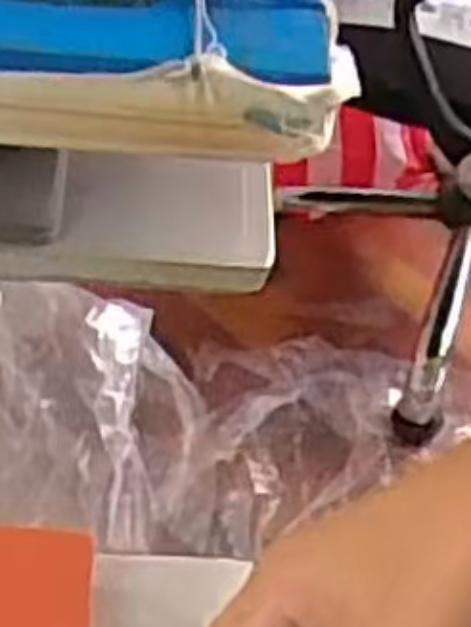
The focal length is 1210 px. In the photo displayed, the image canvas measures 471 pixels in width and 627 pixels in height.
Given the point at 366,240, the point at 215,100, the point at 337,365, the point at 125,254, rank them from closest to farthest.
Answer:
1. the point at 215,100
2. the point at 125,254
3. the point at 337,365
4. the point at 366,240

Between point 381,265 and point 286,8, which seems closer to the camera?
point 286,8

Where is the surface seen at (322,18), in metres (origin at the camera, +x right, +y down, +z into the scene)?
(0.037, -0.123, 0.498)

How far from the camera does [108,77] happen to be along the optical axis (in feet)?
1.532

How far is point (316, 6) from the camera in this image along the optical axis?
0.499 metres

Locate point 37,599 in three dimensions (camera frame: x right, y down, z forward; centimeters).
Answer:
(-7.5, 10.6, 47.0)

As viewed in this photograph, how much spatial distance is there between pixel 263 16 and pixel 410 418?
3.792 feet

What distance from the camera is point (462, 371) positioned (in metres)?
1.766

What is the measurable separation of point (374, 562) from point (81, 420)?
65.7 centimetres

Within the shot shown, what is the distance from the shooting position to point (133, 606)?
0.480 meters

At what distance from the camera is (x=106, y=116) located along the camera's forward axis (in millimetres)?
484

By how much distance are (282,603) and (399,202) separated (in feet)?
4.468

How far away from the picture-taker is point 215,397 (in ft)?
5.242

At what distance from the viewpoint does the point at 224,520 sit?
1451 mm

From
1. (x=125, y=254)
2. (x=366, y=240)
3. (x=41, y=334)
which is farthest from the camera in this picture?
(x=366, y=240)

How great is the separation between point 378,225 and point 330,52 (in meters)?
1.350

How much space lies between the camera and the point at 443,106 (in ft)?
3.990

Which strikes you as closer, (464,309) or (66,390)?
(66,390)

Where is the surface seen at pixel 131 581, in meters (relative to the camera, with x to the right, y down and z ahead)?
(-0.041, 0.102, 0.483)

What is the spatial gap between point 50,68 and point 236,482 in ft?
3.570

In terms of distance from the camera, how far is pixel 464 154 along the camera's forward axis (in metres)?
1.244

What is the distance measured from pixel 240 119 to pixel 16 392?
0.579 metres

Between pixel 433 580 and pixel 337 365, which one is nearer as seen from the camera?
pixel 433 580
